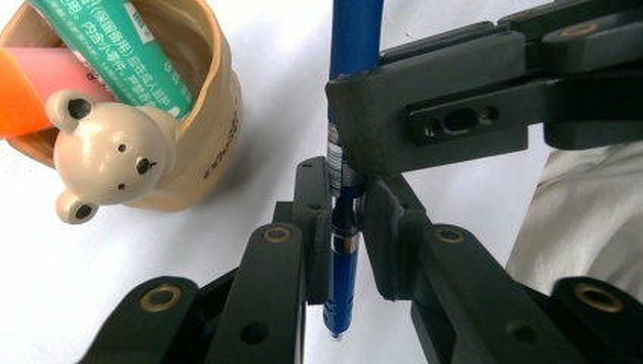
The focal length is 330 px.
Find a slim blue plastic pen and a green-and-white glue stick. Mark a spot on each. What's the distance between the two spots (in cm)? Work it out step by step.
Slim blue plastic pen: pixel (360, 32), depth ≈ 6.8 cm
Green-and-white glue stick: pixel (100, 29), depth ≈ 10.0 cm
Difference across the image ≈ 7.7 cm
Depth difference = 10.0 - 6.8 = 3.2 cm
Straight-line distance = √(difference across the image² + depth difference²) = √(7.7² + 3.2²) = 8.3 cm
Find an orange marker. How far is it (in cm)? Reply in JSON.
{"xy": [43, 72], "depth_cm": 10.0}
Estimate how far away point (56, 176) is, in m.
0.170
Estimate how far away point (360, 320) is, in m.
0.187
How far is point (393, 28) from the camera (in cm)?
20.9
